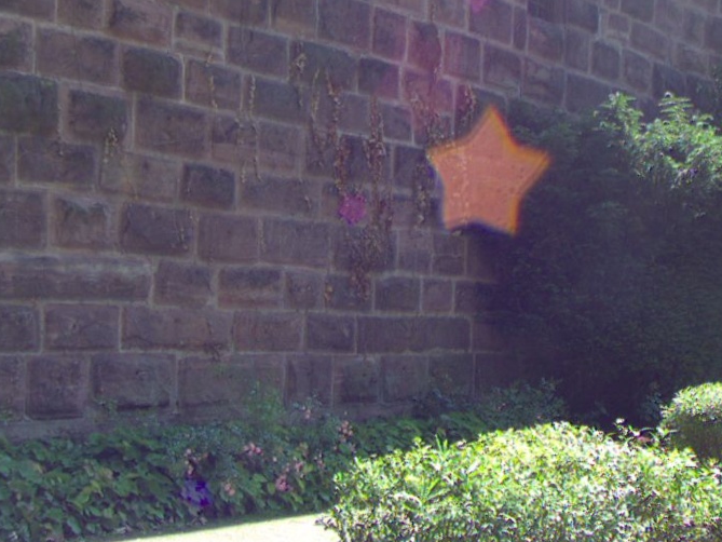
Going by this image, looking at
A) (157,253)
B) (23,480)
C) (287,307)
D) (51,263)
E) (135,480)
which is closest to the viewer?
(23,480)

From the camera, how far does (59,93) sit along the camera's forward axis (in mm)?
7907

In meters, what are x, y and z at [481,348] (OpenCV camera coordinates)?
(1.28, 0.80, 11.54)

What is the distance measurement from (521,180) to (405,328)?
8.03 feet

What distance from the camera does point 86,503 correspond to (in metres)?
6.43

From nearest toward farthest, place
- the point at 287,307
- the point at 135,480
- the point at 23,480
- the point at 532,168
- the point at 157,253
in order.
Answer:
the point at 23,480 < the point at 135,480 < the point at 157,253 < the point at 287,307 < the point at 532,168

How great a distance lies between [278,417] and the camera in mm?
7893

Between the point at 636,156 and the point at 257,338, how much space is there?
429 centimetres

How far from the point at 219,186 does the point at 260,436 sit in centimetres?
219

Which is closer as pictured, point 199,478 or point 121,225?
point 199,478

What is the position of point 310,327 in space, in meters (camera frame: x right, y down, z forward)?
(-0.47, 0.50, 9.73)

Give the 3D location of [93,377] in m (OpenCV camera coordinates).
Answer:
(-2.06, 0.79, 8.09)

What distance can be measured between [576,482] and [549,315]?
2.52 metres

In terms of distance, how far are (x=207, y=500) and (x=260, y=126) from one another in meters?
3.50

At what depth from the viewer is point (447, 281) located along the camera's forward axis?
11.1 m

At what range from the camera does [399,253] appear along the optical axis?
1060 cm

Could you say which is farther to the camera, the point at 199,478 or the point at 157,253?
the point at 157,253

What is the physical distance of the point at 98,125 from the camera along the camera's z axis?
8.06 meters

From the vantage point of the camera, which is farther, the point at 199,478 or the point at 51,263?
the point at 51,263

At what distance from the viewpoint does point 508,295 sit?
11.5 meters

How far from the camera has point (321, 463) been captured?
313 inches

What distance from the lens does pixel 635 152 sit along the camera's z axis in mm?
10967

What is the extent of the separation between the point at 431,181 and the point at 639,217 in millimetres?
2178
